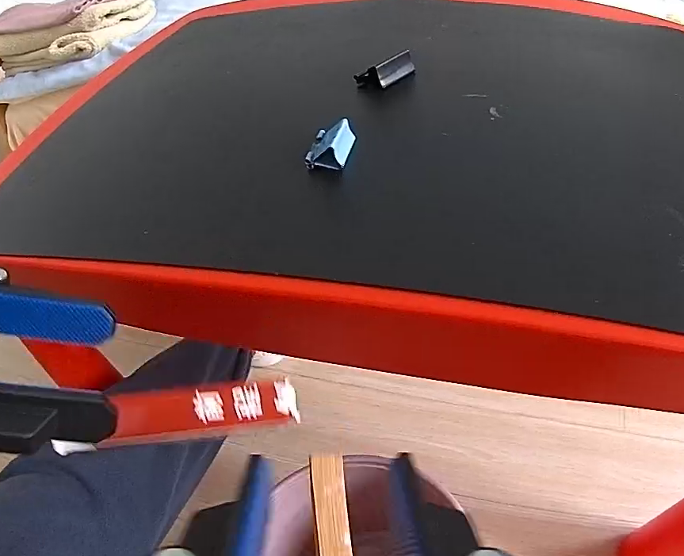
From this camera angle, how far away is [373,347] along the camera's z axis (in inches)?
8.08

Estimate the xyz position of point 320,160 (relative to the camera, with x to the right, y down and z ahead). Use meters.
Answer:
(-0.011, -0.063, 0.258)

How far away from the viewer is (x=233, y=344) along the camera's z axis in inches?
9.28

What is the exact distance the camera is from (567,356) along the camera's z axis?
17.5cm

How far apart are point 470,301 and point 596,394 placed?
0.070m

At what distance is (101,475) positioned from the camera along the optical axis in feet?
0.994

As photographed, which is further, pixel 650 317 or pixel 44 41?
pixel 44 41

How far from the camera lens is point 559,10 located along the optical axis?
1.450ft

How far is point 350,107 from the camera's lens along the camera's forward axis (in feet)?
1.011

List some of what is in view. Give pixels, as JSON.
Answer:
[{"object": "wooden stick", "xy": [333, 542]}]

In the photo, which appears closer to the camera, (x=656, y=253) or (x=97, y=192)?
(x=656, y=253)

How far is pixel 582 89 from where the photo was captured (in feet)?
0.989

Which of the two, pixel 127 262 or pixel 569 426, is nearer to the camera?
pixel 127 262

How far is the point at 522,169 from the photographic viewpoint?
9.40 inches

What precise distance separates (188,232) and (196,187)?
0.135 ft

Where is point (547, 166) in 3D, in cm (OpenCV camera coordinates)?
(10.7, -6.1, 23.8)

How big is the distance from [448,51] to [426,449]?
0.487 m

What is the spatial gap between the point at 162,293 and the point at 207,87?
0.228 metres
